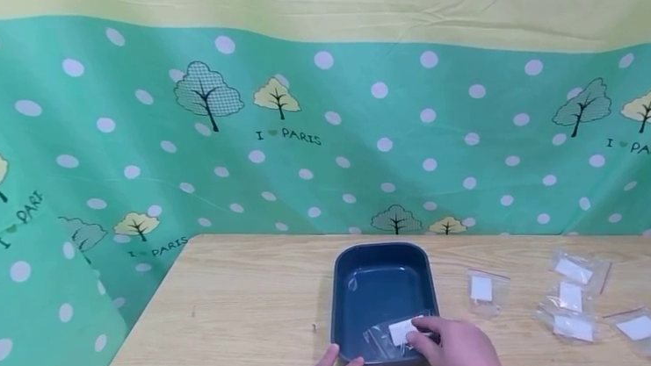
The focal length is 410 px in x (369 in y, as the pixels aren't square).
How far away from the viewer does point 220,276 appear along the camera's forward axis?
32.02 inches

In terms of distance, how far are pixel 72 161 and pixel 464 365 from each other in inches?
26.73

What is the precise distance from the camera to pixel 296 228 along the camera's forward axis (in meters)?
0.879

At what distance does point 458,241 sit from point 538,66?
40.3 centimetres

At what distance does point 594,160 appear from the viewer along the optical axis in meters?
0.678

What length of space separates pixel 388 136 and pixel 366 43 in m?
0.164

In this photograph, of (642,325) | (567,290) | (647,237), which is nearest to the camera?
(642,325)

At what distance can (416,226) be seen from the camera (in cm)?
81.5

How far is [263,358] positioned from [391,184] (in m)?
0.375

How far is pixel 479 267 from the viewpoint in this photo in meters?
0.727

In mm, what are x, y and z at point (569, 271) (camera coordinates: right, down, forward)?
(450, 182, 687)

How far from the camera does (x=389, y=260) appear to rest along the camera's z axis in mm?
726

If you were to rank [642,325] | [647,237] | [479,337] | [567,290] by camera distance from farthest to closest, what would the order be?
[647,237], [567,290], [642,325], [479,337]

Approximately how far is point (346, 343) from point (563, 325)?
0.351 metres

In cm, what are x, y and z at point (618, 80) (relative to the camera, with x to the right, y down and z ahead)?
(46.3, -18.3, 57.9)

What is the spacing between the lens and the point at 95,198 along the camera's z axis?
800 mm

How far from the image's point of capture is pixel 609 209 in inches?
28.05

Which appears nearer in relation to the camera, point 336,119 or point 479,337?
point 479,337

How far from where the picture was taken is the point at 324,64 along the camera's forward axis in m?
0.608

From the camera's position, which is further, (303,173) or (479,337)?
(303,173)

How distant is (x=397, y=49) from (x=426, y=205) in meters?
0.329

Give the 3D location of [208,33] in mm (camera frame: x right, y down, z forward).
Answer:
(-162, -235, 632)

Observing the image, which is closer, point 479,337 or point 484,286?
point 479,337
